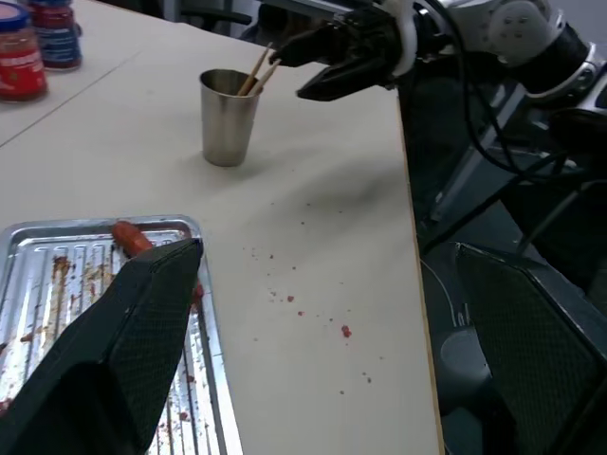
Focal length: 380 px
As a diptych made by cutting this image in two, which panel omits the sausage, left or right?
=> right
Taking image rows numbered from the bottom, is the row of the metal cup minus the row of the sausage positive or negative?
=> positive
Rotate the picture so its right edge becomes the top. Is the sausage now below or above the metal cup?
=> below
